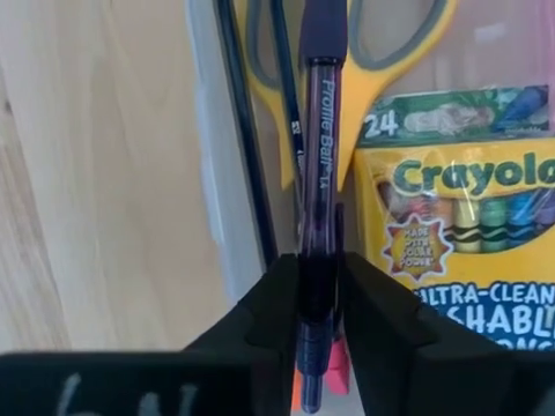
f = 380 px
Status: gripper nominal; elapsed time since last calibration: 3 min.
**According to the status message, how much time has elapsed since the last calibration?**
3 min

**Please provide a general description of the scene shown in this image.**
A dark gripper holds a dark purple pen above a pale, translucent container resting on a light wooden surface. The container holds a pair of scissors with yellow and grey handles, a box of Crayola crayons, and other slender dark writing implements.

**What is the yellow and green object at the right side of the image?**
It is a box of Crayola crayons.

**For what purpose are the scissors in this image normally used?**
Scissors are normally used for cutting materials such as paper.

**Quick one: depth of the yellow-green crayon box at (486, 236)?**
11.3cm

